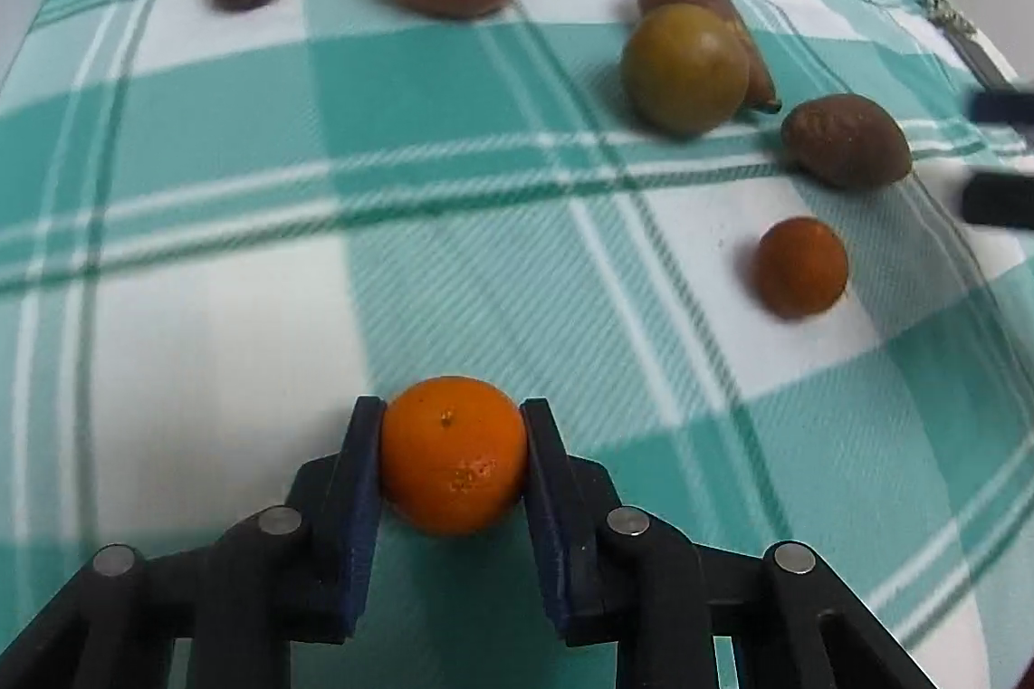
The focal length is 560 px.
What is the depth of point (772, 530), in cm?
11.7
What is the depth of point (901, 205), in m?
0.190
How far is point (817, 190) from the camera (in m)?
0.187
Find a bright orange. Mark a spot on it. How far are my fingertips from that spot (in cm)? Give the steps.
Where the fingertips would meet: pixel (447, 417), depth ≈ 13.1 cm
Bright orange: pixel (454, 454), depth ≈ 9.2 cm
Ahead = object depth - fingertip depth = 9.2 - 13.1 = -3.9 cm
Right of the fingertips ≈ 0.1 cm
Down from the fingertips ≈ -0.4 cm
Straight-line distance = √(ahead² + right² + down²) = √((-3.9)² + 0.1² + (-0.4)²) = 3.9 cm
